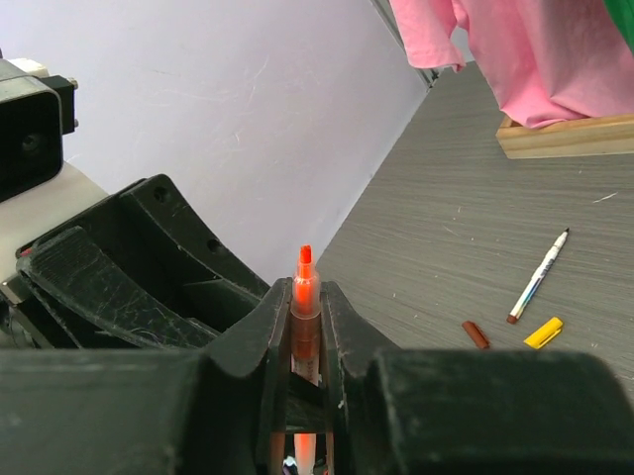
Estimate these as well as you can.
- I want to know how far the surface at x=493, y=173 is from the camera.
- 59.3 cm
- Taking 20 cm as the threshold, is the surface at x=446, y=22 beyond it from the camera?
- yes
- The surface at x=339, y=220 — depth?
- 85.3 cm
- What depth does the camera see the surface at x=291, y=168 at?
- 77.2 cm
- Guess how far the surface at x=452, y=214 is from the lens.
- 60.1 cm
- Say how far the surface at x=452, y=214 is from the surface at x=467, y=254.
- 8.7 cm
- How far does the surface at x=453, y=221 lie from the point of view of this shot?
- 59.3 cm
